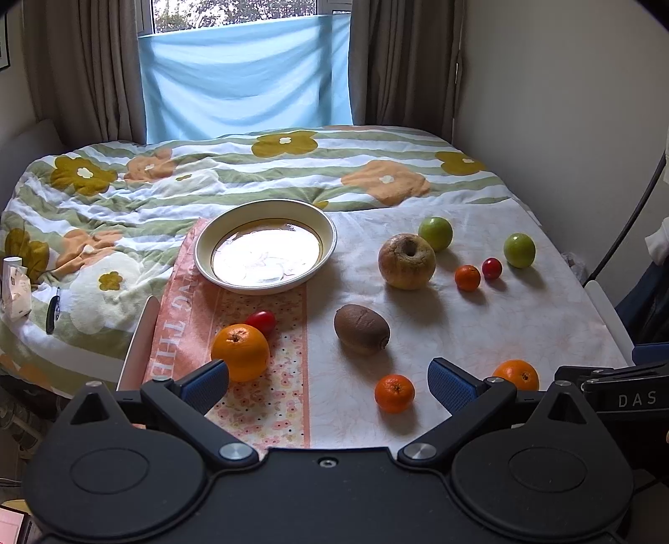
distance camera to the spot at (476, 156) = 51.3 inches.
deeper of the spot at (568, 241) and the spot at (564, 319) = The spot at (568, 241).
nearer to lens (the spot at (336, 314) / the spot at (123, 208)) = The spot at (336, 314).
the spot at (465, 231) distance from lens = 19.3 inches.
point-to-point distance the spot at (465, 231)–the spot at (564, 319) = 8.8 inches.
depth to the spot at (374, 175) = 38.7 inches.
